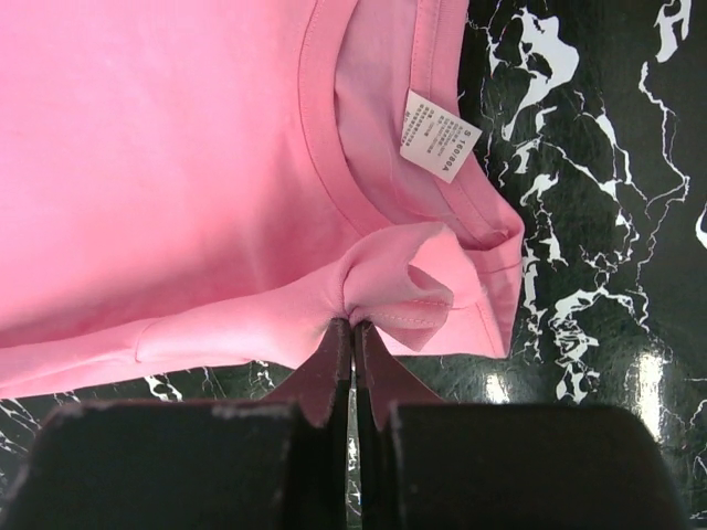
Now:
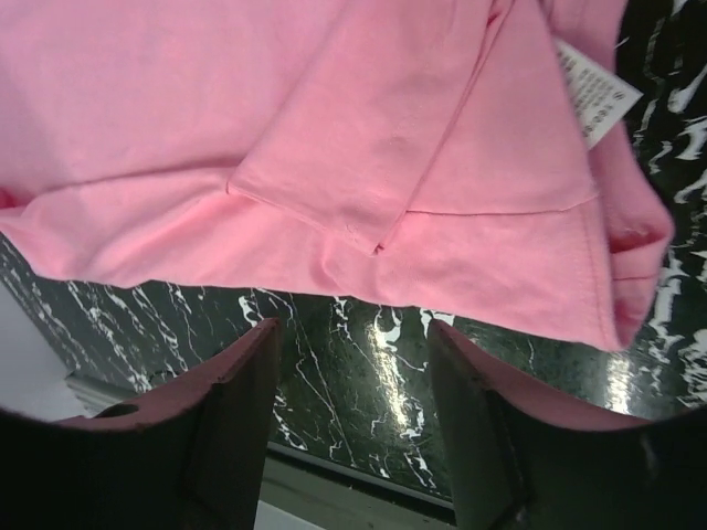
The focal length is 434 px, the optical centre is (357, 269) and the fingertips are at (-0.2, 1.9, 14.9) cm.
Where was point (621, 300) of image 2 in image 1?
[497, 290]
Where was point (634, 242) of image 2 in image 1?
[500, 240]
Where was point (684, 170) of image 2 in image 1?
[521, 181]
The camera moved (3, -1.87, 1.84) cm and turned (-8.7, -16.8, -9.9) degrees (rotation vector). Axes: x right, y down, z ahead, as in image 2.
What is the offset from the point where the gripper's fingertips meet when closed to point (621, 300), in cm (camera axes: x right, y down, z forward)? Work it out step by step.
Same point in image 1: (497, 290)
Lens distortion: small, but there's too little parallax to triangulate reliably
Depth by eye ~ 19.7 cm
Right of the camera = (x - centre x) * depth / focal length = (621 - 357) * 19.7 / 434 = 12.0 cm
Down from the camera = (y - centre y) * depth / focal length = (300 - 269) * 19.7 / 434 = 1.4 cm
From the fingertips = (right, down, depth) - fingertips = (12.0, 1.4, 19.7) - (-0.2, 1.9, 14.9) = (12.2, -0.5, 4.8) cm
Between the fingers? no
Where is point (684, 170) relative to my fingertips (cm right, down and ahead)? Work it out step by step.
Same point in image 1: (521, 181)
Lens distortion: too large to triangulate
Depth by eye ~ 16.8 cm
Right of the camera ~ 12.8 cm
Down from the camera ~ -3.9 cm
From the fingertips = (right, down, depth) - fingertips = (12.8, -3.9, 16.8) - (-0.2, 1.9, 14.9) = (13.0, -5.8, 1.9) cm
Between the fingers? no
